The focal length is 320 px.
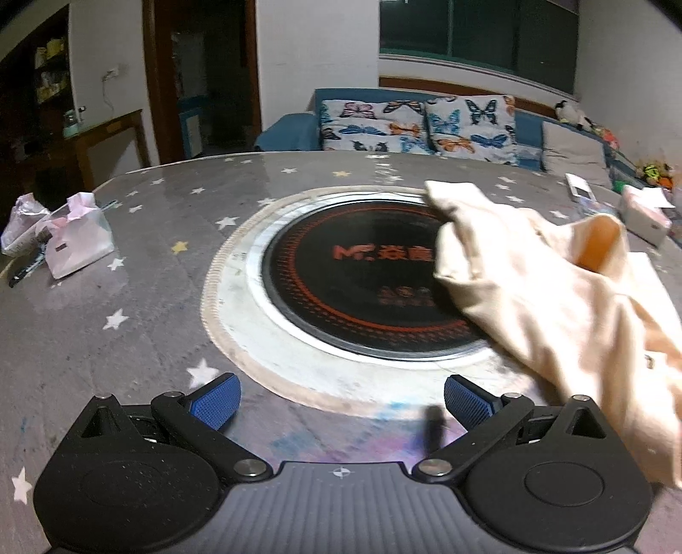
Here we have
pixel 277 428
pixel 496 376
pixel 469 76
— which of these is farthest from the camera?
pixel 469 76

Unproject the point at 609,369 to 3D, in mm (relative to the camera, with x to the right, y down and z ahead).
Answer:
(161, 42, 138)

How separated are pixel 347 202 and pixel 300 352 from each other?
22.8 centimetres

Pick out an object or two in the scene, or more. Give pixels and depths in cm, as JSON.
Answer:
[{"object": "grey star-patterned table", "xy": [128, 341], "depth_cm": 19.3}, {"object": "cream-coloured garment", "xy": [554, 298], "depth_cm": 19.7}, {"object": "round black cooktop", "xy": [362, 277], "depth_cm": 25.6}]

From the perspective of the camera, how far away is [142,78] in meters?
1.54

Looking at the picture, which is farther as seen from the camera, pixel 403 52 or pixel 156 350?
pixel 403 52

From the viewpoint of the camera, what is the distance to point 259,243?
294 mm

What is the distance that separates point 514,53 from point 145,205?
3.24m

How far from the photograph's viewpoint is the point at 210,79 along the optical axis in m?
2.85

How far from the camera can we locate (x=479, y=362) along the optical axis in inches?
7.35

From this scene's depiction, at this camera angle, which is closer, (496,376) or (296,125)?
(496,376)

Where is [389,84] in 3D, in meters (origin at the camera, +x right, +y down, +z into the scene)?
(0.322, -1.492, 1.812)

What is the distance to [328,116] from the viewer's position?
1659 mm

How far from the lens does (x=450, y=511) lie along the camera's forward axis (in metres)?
0.04

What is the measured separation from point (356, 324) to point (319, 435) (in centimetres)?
8.7

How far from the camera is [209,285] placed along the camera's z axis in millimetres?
244

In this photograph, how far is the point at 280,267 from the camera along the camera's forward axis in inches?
10.45

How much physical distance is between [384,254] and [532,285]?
0.13 metres
